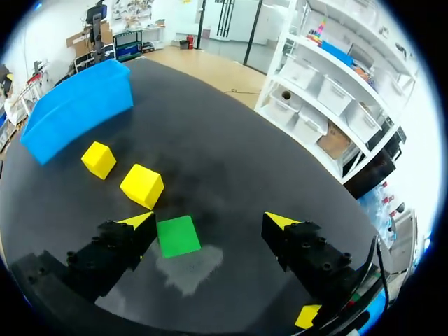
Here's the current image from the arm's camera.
### How far is the spot at pixel (253, 100) beyond the spot at pixel (178, 245) as seen from the camera?
The distance from the camera to the spot at pixel (253, 100) exceeds that to the spot at pixel (178, 245) by 1648 millimeters.

### The spot at pixel (203, 97) and the spot at pixel (248, 139): distance?
The distance separating the spot at pixel (203, 97) and the spot at pixel (248, 139) is roughly 128 millimeters.

### I want to know how far the spot at pixel (191, 239) is from the camera.
The spot at pixel (191, 239) lies at roughly 103 millimeters from the camera.

### depth of the spot at pixel (253, 284)
The spot at pixel (253, 284) is at a depth of 105 millimeters.

### The spot at pixel (253, 284) is how far from the spot at pixel (313, 125)?
The actual distance between the spot at pixel (313, 125) and the spot at pixel (253, 284) is close to 1284 millimeters.

### From the camera's viewpoint, is the spot at pixel (248, 139) closer in than the spot at pixel (313, 125)? (yes/no)
Yes.

### camera to the spot at pixel (203, 97) distance pls
From where the picture was taken, the spot at pixel (203, 97) is about 266 millimeters away.

